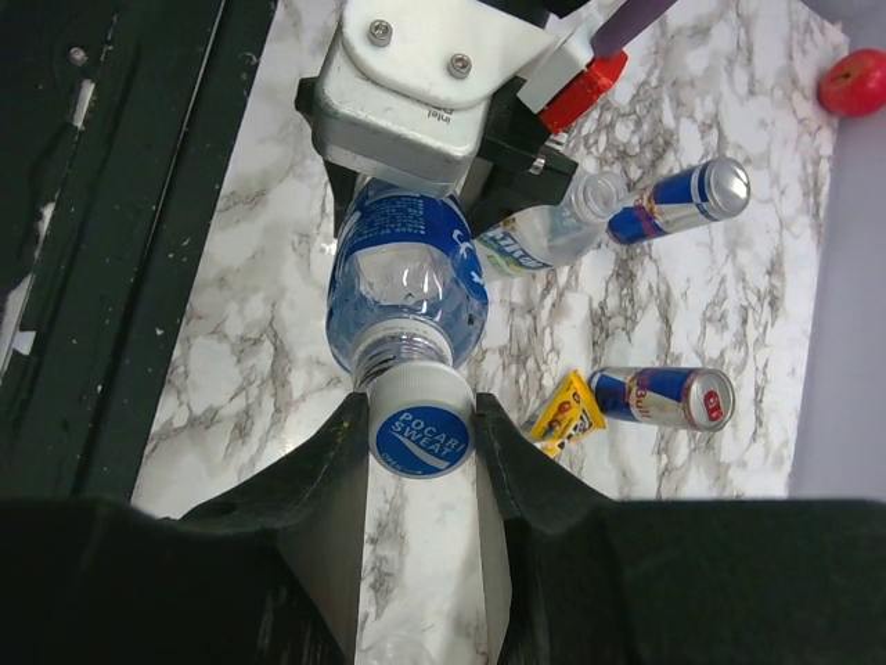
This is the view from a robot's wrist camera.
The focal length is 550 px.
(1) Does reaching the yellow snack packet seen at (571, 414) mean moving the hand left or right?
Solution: Right.
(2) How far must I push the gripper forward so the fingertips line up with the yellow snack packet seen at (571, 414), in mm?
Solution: Approx. 186 millimetres.
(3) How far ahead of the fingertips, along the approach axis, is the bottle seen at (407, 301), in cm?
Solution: Approx. 3.6 centimetres.
